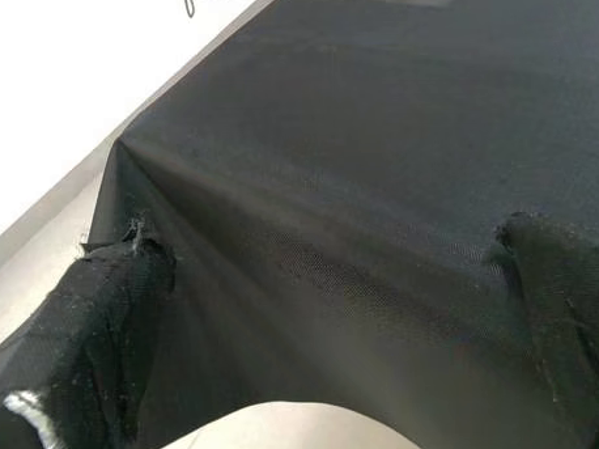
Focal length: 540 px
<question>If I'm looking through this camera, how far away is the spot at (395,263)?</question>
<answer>127 millimeters</answer>
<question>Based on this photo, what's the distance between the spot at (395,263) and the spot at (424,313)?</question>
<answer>17 millimeters</answer>
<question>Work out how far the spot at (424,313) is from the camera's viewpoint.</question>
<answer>114 millimeters</answer>
